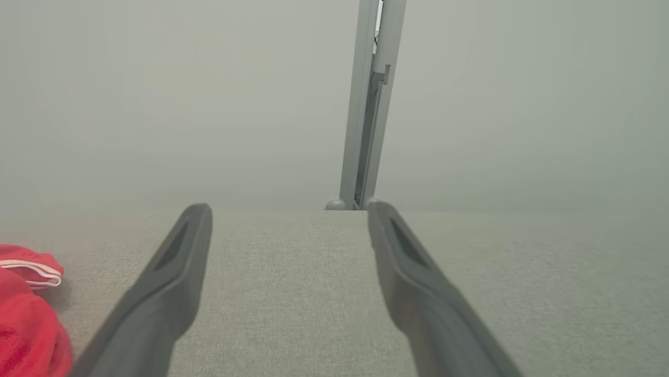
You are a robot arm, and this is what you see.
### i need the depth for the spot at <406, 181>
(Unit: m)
about 0.798 m

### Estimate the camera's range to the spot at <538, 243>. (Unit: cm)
about 44.7 cm

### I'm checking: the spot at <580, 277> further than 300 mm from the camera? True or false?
true

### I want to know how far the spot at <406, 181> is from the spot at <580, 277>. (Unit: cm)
about 42.8 cm

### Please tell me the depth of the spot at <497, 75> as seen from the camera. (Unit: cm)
about 71.8 cm

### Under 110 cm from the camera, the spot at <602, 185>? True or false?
true

